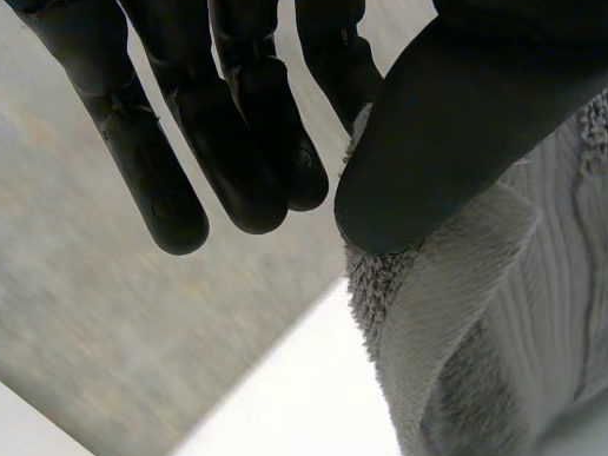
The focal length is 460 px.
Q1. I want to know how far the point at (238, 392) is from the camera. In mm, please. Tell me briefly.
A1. Maybe 579 millimetres.

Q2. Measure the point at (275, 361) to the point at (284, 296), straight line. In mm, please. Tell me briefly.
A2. Straight line: 147 millimetres.

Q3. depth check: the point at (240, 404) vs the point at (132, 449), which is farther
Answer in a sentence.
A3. The point at (132, 449) is deeper.

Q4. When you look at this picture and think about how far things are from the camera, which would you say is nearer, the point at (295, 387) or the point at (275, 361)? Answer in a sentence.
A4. The point at (295, 387) is closest.

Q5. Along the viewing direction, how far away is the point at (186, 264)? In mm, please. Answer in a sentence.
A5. It's about 664 millimetres away.

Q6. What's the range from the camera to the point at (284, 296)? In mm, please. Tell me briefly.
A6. Roughly 708 millimetres from the viewpoint.

